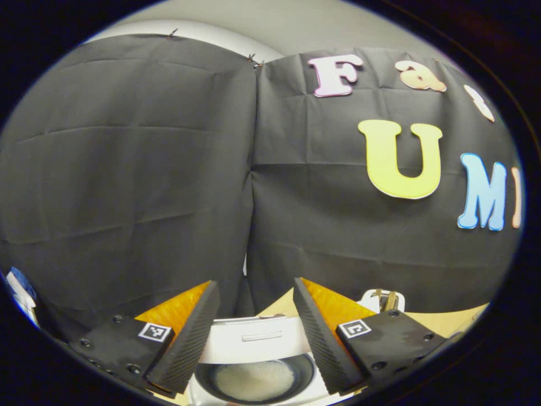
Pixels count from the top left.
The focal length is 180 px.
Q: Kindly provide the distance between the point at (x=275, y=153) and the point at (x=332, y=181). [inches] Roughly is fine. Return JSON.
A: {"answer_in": 12}
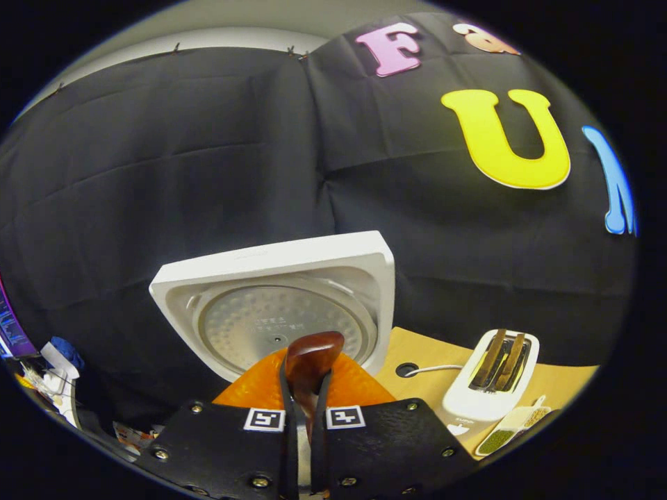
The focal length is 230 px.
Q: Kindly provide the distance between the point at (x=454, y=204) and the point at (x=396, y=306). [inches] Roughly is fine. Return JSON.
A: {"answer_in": 15}
